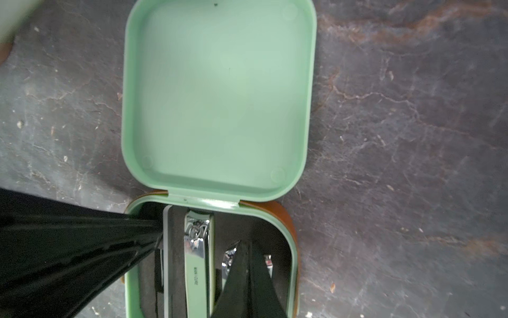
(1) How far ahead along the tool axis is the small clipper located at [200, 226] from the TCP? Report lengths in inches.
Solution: 0.6in.
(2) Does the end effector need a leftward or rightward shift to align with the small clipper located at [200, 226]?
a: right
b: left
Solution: b
